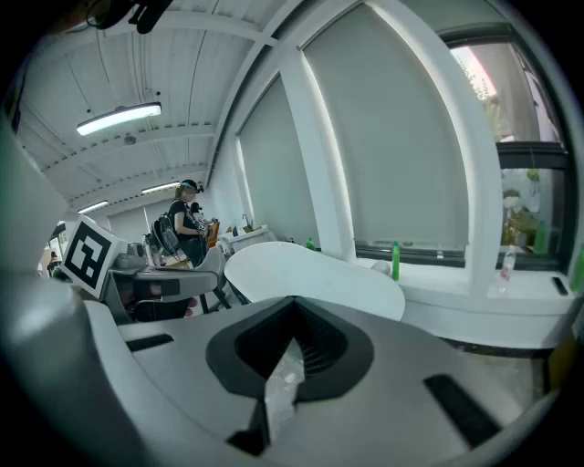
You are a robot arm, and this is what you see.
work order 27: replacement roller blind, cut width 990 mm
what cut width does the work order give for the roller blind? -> the work order gives a cut width of 990 mm.
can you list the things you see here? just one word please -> windows
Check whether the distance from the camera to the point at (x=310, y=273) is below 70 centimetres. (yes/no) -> no
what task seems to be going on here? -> it's not clear, but the gripper seems to have a clear, shiny piece of something at its jaws.
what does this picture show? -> a fisheye view from a gripper in a bright white room, with a white oval table, big windows with pale blinds, and a person in dark clothes in the background.
